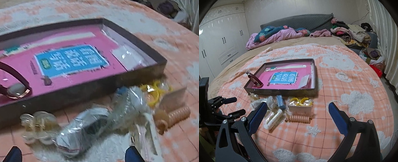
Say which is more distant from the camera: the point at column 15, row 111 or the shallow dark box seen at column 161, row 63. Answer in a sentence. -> In this photo, of the point at column 15, row 111 and the shallow dark box seen at column 161, row 63, the more distant one is the shallow dark box seen at column 161, row 63.
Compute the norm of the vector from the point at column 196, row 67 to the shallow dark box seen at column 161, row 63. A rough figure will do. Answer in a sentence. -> A straight line from the point at column 196, row 67 to the shallow dark box seen at column 161, row 63 would be 165 millimeters long.
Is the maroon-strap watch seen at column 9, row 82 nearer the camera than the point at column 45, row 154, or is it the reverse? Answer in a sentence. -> Between the point at column 45, row 154 and the maroon-strap watch seen at column 9, row 82, the nearer to the camera turns out to be the point at column 45, row 154.
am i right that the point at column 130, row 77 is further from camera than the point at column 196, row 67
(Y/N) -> N
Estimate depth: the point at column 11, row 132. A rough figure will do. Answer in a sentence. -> Measured from the camera, the point at column 11, row 132 is 176 millimeters away.
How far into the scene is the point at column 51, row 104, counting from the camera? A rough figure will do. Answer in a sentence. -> The point at column 51, row 104 appears at a camera distance of 197 millimeters.
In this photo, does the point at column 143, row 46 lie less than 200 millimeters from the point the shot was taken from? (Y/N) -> N
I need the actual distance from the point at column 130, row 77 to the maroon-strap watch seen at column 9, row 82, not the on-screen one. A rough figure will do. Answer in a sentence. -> A string stretched from the point at column 130, row 77 to the maroon-strap watch seen at column 9, row 82 would measure 194 millimeters.
